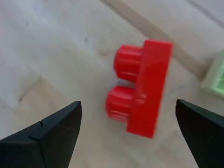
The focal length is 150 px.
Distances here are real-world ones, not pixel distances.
line length point (x=218, y=130) to point (x=53, y=129): 74 mm
point (x=53, y=129) vs the small red block at pixel (x=142, y=95) nearer: Point (x=53, y=129)
true distance the small red block at pixel (x=142, y=95) to point (x=217, y=20): 90 mm
distance from point (x=44, y=77) to point (x=167, y=99): 112 mm
